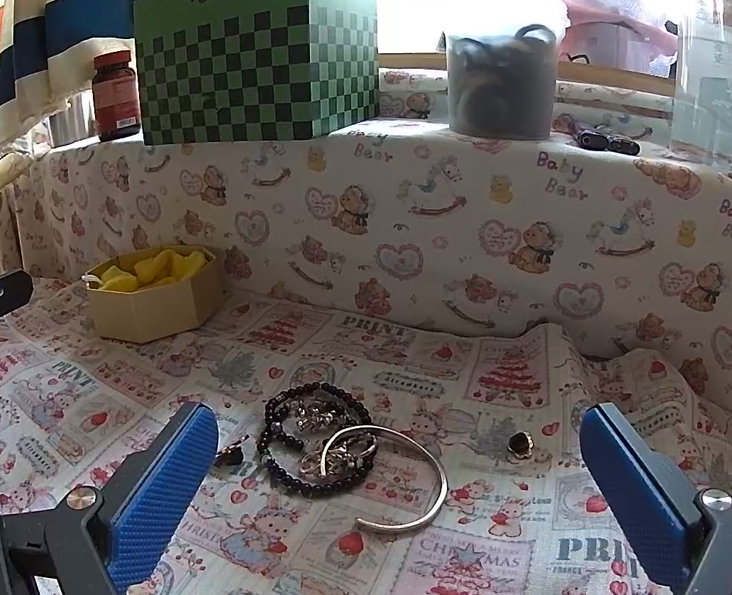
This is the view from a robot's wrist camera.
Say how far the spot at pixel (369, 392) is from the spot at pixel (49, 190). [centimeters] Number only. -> 52
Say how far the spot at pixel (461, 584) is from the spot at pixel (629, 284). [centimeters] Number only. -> 22
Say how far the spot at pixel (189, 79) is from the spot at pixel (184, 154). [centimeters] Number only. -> 8
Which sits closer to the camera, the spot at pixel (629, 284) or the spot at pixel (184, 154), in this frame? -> spot at pixel (629, 284)
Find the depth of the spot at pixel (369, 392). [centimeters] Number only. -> 26
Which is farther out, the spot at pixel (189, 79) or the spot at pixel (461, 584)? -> spot at pixel (189, 79)
